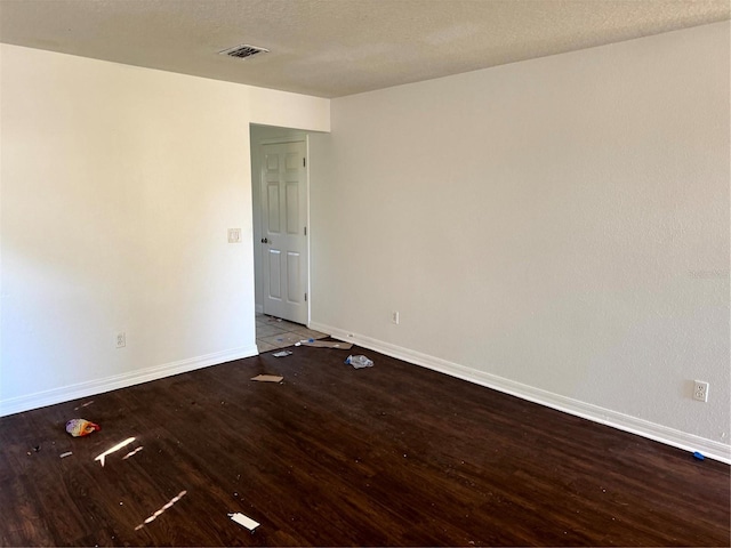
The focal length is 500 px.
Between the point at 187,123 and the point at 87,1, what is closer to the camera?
the point at 87,1

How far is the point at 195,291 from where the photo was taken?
4.23m

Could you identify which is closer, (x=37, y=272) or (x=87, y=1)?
(x=87, y=1)

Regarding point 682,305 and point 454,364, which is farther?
point 454,364

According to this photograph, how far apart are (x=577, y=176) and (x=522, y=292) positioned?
35.4 inches

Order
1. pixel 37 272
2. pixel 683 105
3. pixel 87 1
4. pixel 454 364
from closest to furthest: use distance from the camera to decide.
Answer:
pixel 87 1 < pixel 683 105 < pixel 37 272 < pixel 454 364

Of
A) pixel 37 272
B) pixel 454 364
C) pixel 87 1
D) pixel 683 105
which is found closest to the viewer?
pixel 87 1

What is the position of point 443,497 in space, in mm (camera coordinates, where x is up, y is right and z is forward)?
(-1115, 391, 2500)

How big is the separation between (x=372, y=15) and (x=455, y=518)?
8.22 feet

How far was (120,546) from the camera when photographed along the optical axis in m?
2.13

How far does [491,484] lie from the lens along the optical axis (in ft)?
8.57

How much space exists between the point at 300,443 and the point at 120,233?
2.10m

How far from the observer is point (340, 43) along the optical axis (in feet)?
10.0

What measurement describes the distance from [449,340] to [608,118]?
80.6 inches

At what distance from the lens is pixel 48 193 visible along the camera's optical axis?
3.40 meters

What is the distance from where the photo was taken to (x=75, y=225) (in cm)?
354

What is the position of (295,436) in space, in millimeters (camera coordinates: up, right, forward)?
(-1012, -437, 3113)

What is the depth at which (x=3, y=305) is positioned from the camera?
330 centimetres

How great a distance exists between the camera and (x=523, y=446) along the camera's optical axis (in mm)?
3014

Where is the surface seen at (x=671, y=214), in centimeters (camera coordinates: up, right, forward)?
(35, 179, 293)

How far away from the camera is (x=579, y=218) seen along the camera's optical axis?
332cm

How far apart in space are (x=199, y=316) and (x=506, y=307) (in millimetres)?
2541

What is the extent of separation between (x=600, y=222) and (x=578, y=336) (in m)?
0.78
